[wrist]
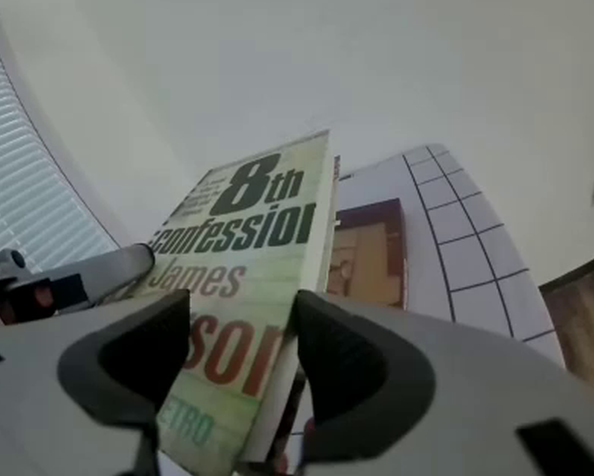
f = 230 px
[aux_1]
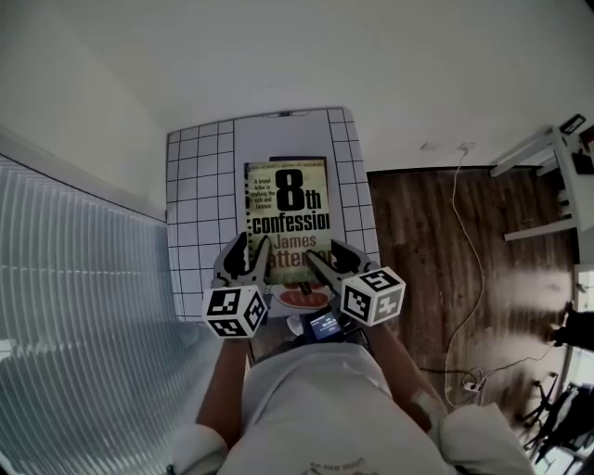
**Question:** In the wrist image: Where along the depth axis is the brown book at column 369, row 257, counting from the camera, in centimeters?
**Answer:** 28

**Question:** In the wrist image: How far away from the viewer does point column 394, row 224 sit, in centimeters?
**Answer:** 30

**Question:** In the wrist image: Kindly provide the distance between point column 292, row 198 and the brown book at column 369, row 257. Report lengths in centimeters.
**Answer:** 18

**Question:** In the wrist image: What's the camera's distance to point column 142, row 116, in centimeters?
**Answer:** 47

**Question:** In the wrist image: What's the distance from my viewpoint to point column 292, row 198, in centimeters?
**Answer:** 13

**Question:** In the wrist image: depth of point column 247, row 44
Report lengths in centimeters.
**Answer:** 35

